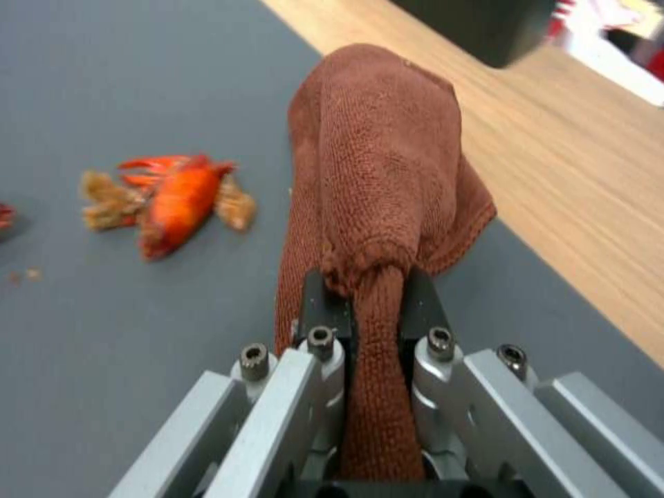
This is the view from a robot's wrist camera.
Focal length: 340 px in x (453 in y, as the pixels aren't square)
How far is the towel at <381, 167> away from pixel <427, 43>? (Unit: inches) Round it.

11

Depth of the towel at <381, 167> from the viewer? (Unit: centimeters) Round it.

12

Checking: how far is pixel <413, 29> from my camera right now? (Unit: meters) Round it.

0.35

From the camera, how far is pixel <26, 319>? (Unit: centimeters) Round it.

14

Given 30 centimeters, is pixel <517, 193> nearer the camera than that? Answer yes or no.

Yes.

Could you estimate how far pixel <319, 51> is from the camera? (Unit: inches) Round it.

12

